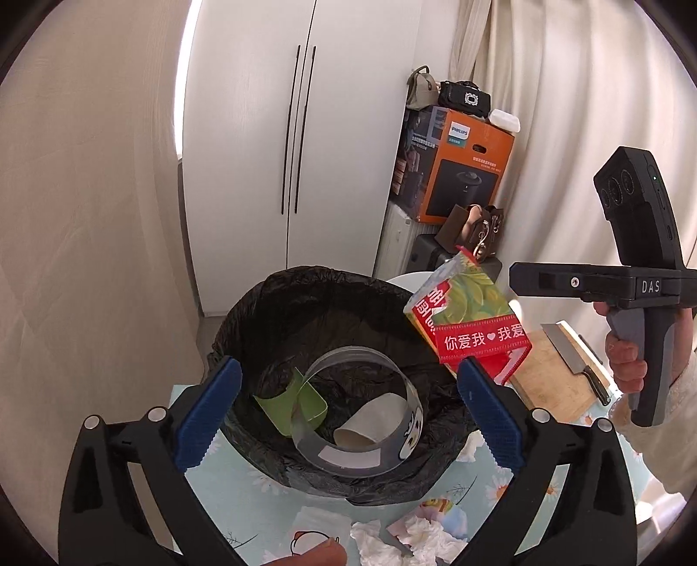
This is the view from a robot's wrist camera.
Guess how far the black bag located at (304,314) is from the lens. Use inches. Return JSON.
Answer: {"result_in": 13.5}
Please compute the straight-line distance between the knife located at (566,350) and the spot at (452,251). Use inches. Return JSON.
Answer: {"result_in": 26.3}
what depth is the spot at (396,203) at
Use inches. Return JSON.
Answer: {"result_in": 51.7}
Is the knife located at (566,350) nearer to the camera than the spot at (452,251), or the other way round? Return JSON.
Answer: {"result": "knife located at (566,350)"}
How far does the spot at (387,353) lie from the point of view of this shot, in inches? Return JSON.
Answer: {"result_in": 14.1}
